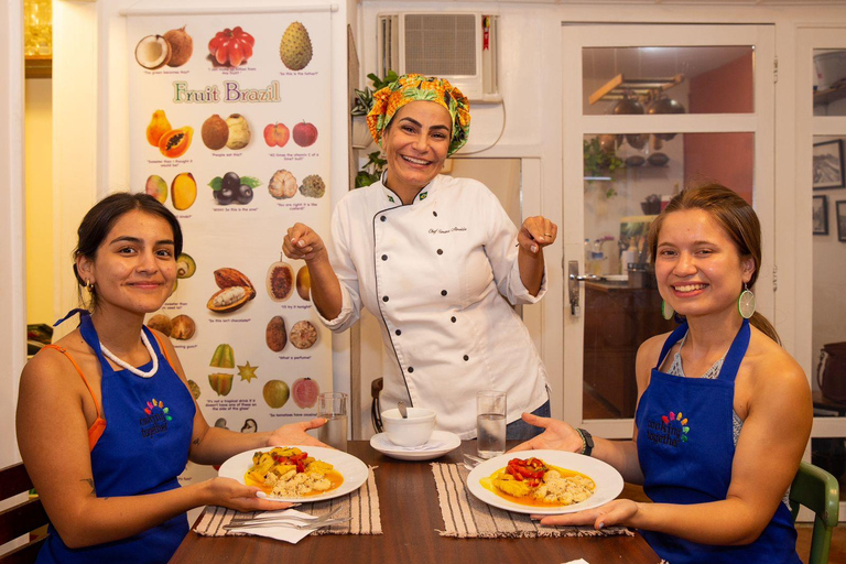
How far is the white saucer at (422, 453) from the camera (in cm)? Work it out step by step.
Edges: (371, 446), (461, 442)
Actual size ≈ 20.7 cm
Size in pixels = √((461 - 371)² + (446 - 442)²) = 90 px
Focal length ≈ 680 px
Depth = focal length · actual size / size in pixels = 680 · 20.7 / 90 = 156.4 cm
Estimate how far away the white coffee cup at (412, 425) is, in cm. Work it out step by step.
Edges: (383, 426), (435, 426)
Actual size ≈ 11.9 cm
Size in pixels = 435 - 383 = 52 px
Depth = focal length · actual size / size in pixels = 680 · 11.9 / 52 = 155.6 cm
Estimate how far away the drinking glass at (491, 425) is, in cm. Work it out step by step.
Edges: (491, 391), (491, 457)
Actual size ≈ 15.0 cm
Size in pixels = 457 - 391 = 66 px
Depth = focal length · actual size / size in pixels = 680 · 15.0 / 66 = 154.5 cm
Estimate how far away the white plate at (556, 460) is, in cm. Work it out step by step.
Edges: (465, 482), (624, 482)
Actual size ≈ 31.1 cm
Size in pixels = 624 - 465 = 159 px
Depth = focal length · actual size / size in pixels = 680 · 31.1 / 159 = 133.0 cm
